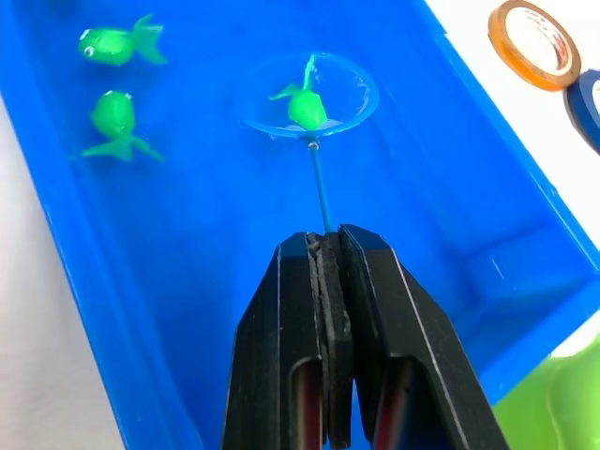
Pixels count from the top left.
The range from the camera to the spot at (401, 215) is 22 centimeters.
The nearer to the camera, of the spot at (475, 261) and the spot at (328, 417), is the spot at (328, 417).
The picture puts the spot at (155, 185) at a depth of 18 centimeters.
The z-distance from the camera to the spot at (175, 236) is 18 centimeters.
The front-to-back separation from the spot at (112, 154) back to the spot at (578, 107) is 15 centimeters.
